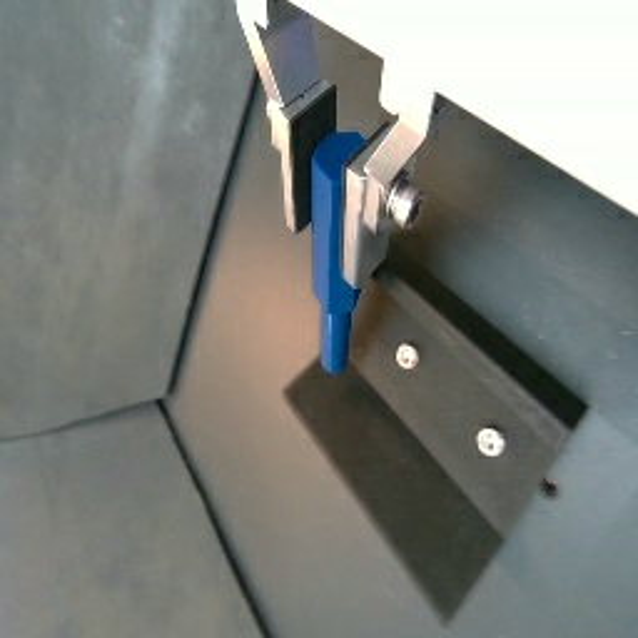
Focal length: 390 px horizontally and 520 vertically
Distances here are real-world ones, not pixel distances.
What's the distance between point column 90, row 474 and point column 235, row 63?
About 310 mm.
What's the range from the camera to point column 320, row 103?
About 128 mm.
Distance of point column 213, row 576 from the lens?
About 311 mm.
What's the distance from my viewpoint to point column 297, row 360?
About 273 mm.
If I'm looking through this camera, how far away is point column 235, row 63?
About 290 mm.
